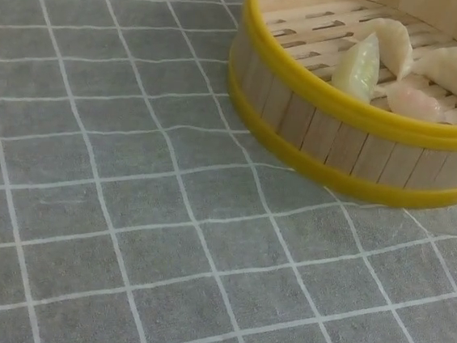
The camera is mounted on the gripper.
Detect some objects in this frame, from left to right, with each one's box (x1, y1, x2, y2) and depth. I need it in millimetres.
dumpling: [331, 33, 380, 103], 510 mm
dumpling: [353, 18, 413, 80], 550 mm
dumpling: [376, 81, 445, 123], 520 mm

